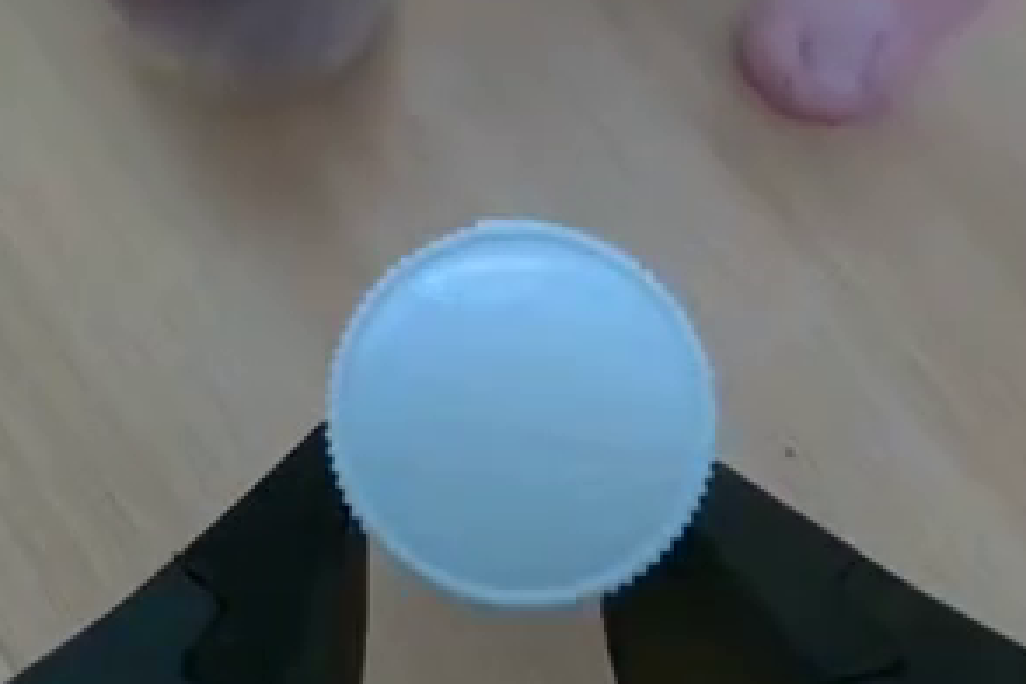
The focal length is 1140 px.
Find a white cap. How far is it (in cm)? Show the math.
Pixel: (518, 375)
Opposite edges: (329, 413), (713, 413)
Size in the image = 713 - 329 = 384 px
Physical size ≈ 2.6 cm
Depth = focal length * physical size / size in the image = 1140 * 2.6 / 384 = 7.7 cm
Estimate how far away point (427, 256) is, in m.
0.080
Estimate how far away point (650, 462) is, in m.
0.075
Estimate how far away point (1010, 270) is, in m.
0.143
